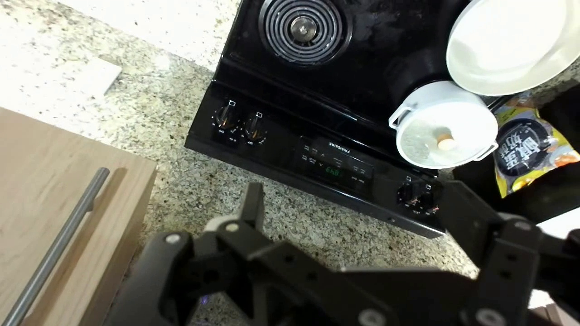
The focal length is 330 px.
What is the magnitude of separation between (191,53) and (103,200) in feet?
2.322

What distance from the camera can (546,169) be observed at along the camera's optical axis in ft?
3.017

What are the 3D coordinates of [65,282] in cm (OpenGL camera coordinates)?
(-22.0, -11.6, -32.4)

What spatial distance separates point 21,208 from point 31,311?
0.106 meters

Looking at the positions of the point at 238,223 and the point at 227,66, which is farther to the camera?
the point at 227,66

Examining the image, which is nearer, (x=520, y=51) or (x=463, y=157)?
(x=520, y=51)

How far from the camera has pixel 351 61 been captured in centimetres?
90.3

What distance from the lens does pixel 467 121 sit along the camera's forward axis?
87.5cm

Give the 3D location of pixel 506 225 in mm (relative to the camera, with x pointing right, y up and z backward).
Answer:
(77, -22, -119)

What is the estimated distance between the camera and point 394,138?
1.062m

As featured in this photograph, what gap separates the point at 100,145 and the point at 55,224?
115mm

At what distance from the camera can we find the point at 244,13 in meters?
0.826

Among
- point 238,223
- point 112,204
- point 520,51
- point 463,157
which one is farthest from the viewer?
point 463,157

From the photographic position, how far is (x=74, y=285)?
1.070 ft

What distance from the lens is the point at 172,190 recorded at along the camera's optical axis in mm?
774

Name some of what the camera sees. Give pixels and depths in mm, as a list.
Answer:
- wooden cabinet [36, 149]: 382 mm
- black stove [290, 149]: 900 mm
- white lidded pot [423, 135]: 923 mm
- bar handle [61, 244]: 321 mm
- pale pan [471, 77]: 842 mm

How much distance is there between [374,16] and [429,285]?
82.8cm

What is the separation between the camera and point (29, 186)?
0.357 m
